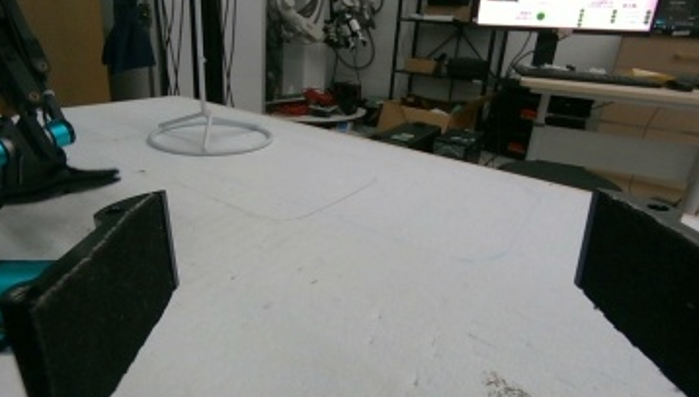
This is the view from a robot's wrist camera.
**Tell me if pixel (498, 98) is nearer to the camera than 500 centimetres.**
yes

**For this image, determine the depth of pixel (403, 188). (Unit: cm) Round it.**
38 centimetres

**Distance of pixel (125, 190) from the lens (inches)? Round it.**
13 inches

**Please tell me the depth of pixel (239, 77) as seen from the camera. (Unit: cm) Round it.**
242 centimetres

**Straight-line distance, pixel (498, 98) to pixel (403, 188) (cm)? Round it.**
257 centimetres

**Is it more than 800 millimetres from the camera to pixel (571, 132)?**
yes

